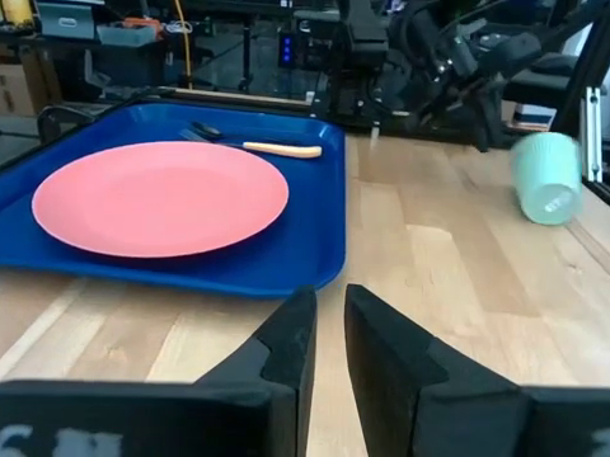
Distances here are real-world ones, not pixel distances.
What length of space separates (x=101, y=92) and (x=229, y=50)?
1.195 metres

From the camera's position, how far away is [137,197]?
1.467ft

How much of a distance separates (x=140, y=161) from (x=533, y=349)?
458 millimetres

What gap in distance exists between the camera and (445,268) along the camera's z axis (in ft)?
1.302

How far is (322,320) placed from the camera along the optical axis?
320mm

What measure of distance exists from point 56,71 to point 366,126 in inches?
150.56

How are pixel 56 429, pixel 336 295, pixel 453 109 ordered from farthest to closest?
1. pixel 453 109
2. pixel 336 295
3. pixel 56 429

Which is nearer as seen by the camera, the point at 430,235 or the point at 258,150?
the point at 430,235

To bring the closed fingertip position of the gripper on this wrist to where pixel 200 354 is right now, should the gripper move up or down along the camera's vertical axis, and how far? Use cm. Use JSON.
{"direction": "down", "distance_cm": 6.7}

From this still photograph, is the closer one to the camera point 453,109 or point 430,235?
point 430,235

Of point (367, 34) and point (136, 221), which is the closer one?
point (136, 221)

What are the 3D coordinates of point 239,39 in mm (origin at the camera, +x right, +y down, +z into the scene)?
(-594, -1703, 3697)

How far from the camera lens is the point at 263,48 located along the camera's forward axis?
380.3cm

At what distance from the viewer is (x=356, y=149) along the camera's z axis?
667 millimetres

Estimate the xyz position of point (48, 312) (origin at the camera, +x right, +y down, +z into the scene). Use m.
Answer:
(-0.191, 0.063, 0.297)

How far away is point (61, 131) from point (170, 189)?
27.0 cm

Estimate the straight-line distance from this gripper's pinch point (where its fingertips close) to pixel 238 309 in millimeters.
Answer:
225

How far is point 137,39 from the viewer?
1.994m

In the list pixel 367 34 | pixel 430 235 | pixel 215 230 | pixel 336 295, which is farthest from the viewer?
pixel 367 34

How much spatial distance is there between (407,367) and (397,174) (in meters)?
0.548

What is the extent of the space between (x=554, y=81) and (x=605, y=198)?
531mm

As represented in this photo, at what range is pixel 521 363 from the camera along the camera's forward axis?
30.0cm

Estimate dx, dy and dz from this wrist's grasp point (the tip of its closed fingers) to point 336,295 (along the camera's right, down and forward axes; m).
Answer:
(0.020, 0.036, 0.238)

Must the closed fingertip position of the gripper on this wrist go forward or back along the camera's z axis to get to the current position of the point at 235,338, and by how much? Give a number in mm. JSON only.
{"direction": "forward", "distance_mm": 185}

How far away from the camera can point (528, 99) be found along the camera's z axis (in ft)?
3.375

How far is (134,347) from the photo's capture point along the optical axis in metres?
0.278

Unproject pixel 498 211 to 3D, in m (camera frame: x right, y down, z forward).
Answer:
(0.240, -0.021, 0.518)
